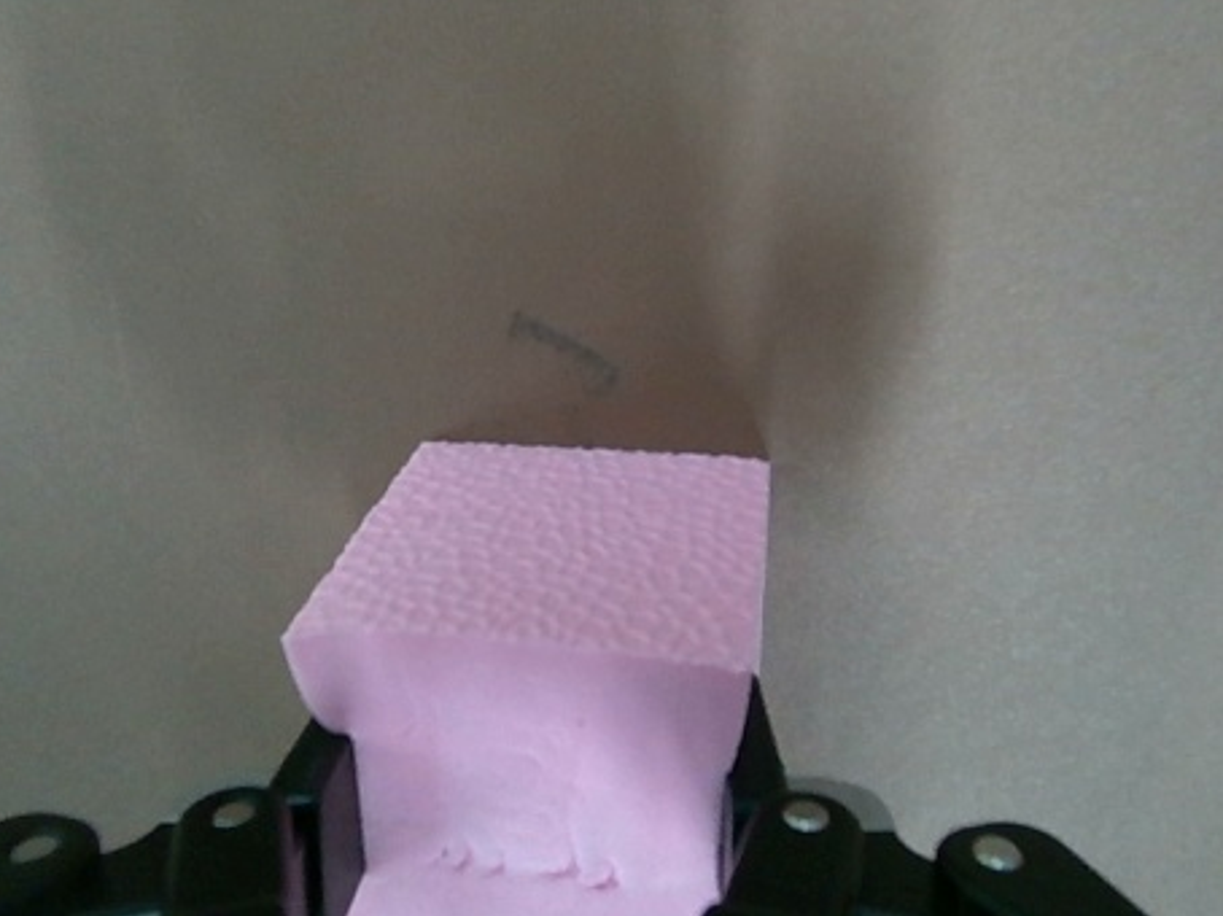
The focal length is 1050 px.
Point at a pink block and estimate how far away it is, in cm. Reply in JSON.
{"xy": [529, 642], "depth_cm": 12.4}
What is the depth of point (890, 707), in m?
0.185
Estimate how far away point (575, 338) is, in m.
0.173
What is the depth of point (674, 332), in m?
0.170
